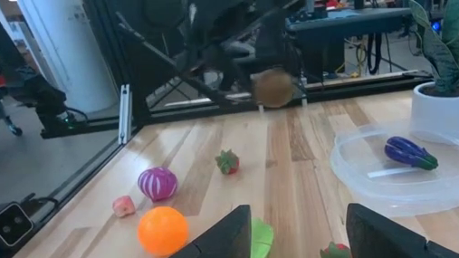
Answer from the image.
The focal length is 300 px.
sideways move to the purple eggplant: right 177 millimetres
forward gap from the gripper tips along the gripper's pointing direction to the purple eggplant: 281 millimetres
